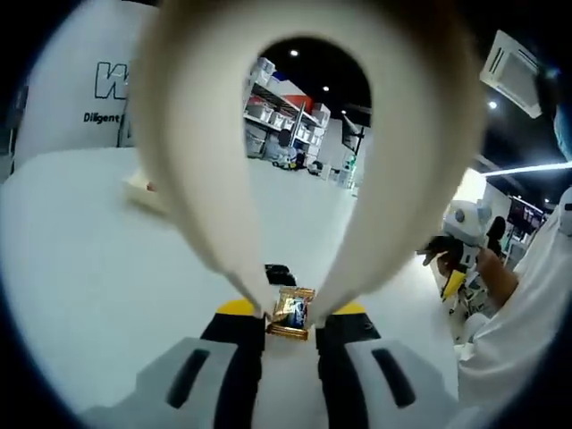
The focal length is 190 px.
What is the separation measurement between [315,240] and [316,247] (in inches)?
0.88

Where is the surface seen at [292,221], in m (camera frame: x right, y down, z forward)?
(0.005, 0.013, 0.375)

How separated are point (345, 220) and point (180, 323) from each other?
0.47 m

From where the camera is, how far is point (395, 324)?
0.16 m

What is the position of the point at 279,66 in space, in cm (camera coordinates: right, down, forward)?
(-22.1, -297.1, 293.3)

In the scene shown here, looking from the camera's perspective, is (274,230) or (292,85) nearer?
(274,230)

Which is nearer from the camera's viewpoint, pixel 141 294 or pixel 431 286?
pixel 141 294

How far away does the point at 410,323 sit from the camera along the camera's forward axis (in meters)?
0.16

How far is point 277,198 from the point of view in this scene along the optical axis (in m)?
0.49

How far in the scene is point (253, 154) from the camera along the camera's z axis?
9.172ft

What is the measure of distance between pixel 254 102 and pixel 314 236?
338.3 cm

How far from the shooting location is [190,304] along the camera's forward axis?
12.3 cm

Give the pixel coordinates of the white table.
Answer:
(89, 267)

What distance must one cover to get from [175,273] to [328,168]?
141.0 cm

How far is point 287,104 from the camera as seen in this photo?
305.7cm

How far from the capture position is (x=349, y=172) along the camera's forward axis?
4.239 ft

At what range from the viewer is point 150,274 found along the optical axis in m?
0.13

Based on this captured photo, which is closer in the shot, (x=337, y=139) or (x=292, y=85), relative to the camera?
(x=292, y=85)
